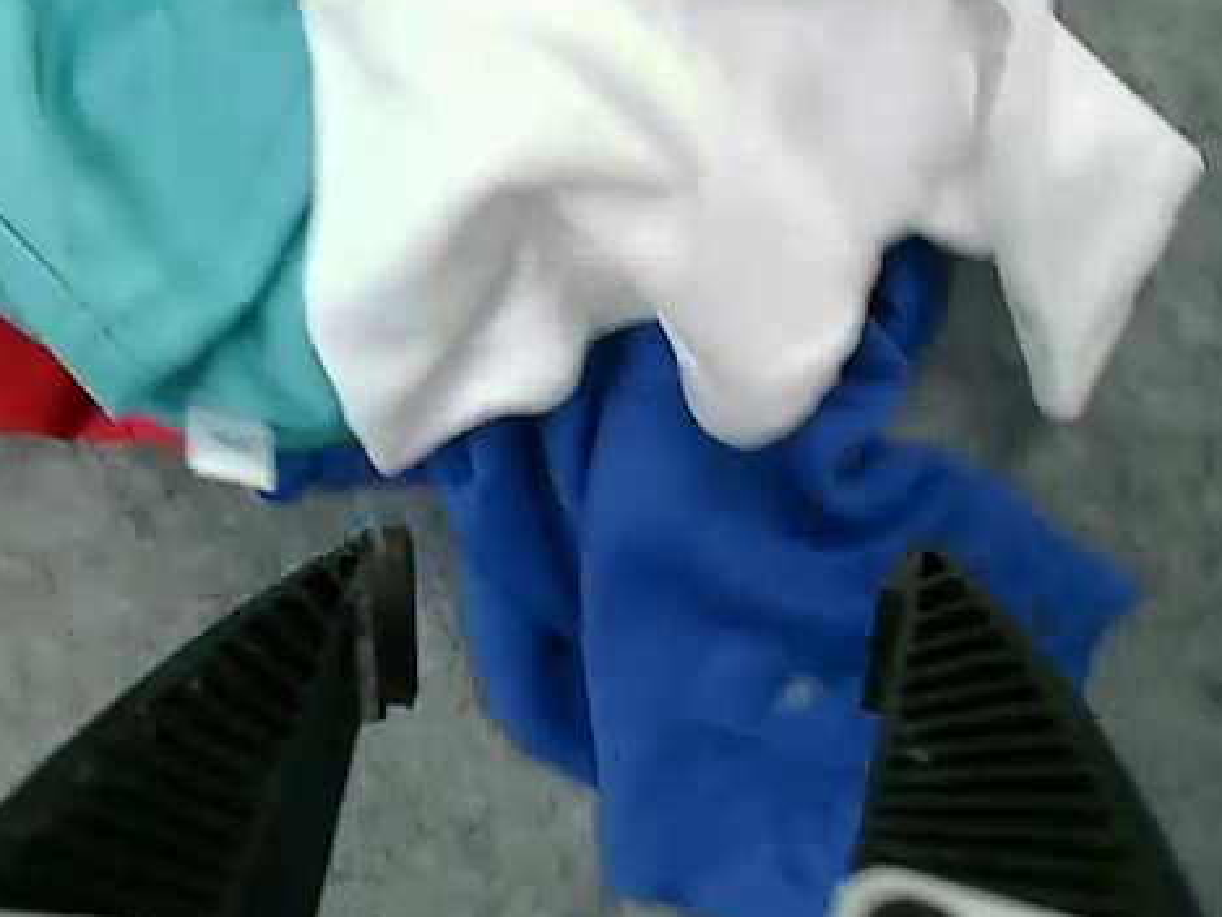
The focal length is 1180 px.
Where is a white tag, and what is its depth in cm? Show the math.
Pixel: (230, 446)
Edges: (186, 438), (274, 461)
Size in the image = √((274 - 186)² + (461 - 438)²) = 91 px
True size ≈ 1.7 cm
Depth = focal length × true size / size in the image = 1180 × 1.7 / 91 = 22.0 cm
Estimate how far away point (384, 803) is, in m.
0.266
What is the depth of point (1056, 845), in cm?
8.4
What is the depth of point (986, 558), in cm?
23.6
